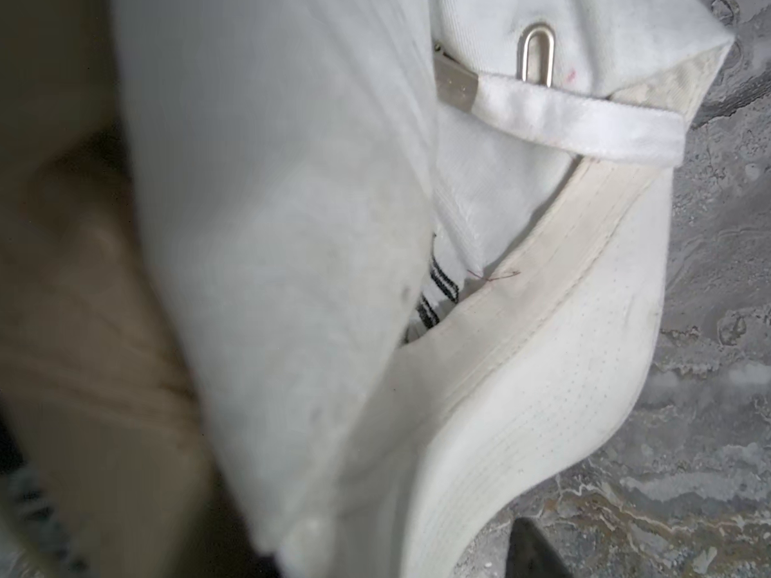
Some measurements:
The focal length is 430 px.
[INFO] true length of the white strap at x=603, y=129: 76 mm
